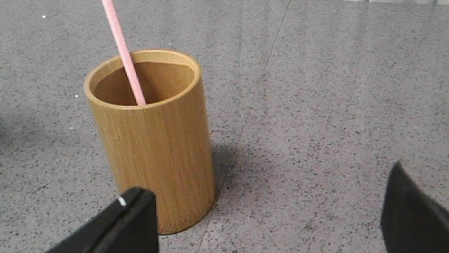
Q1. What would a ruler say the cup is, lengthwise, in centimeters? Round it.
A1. 15 centimeters

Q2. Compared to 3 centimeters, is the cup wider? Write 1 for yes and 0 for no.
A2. 1

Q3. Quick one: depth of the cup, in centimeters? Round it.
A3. 28 centimeters

